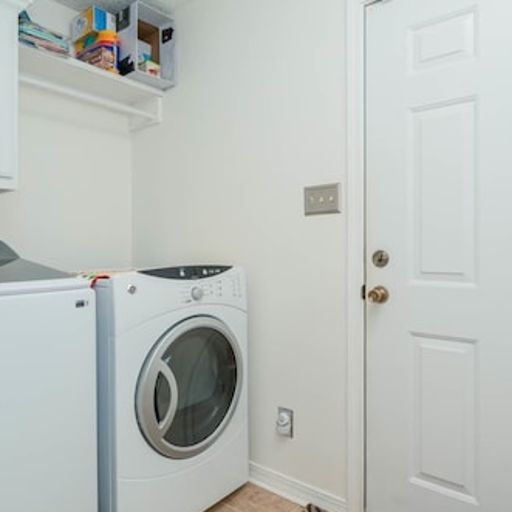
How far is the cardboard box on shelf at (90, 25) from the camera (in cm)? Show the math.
Endpoints: (69, 30), (116, 18)
Physical size: about 24.5 cm
Apparent size = sqrt((116 - 69)^2 + (30 - 18)^2) = 49 px
Focal length: about 420 px
Distance from the camera = focal length * physical size / apparent size = 420 * 24.5 / 49 = 210.0 cm
